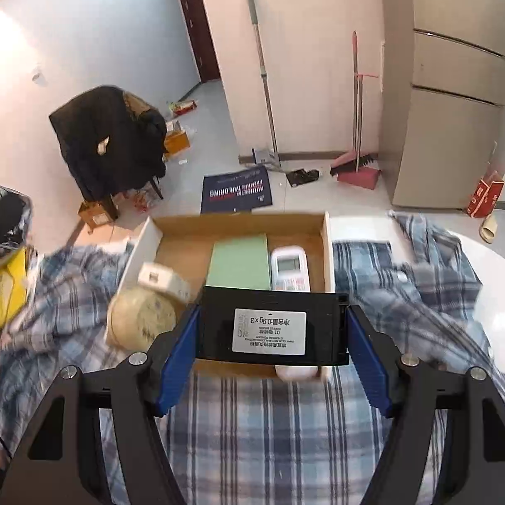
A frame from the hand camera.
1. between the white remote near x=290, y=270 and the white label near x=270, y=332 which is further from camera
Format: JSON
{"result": "white remote"}
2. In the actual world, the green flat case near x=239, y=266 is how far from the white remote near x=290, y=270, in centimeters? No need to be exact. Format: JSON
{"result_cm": 6}
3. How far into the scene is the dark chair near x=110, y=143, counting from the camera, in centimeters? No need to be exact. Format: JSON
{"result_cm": 108}
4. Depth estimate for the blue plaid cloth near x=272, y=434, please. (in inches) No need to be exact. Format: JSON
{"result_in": 8}
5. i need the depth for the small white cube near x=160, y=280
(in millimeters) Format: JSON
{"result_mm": 237}
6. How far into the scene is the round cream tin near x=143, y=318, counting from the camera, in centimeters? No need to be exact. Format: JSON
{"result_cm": 21}
